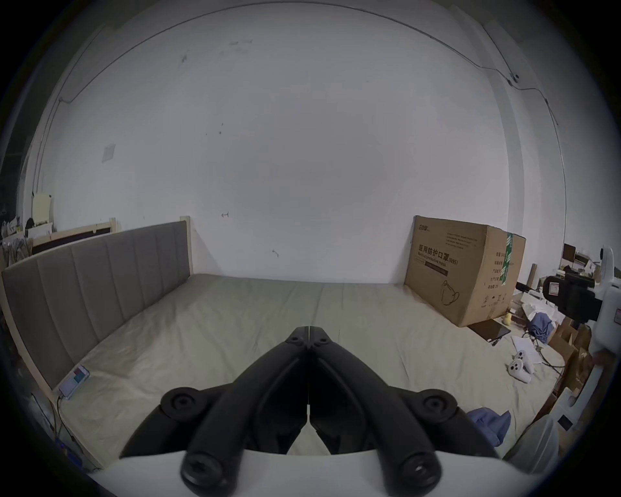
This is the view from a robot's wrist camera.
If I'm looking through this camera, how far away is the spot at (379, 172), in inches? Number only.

42.1

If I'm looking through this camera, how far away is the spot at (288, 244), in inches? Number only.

44.6

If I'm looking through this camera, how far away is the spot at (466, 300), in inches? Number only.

25.3

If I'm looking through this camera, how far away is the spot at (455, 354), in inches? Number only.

18.7

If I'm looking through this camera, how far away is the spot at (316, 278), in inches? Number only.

47.0

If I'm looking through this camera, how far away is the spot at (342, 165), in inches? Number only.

41.3

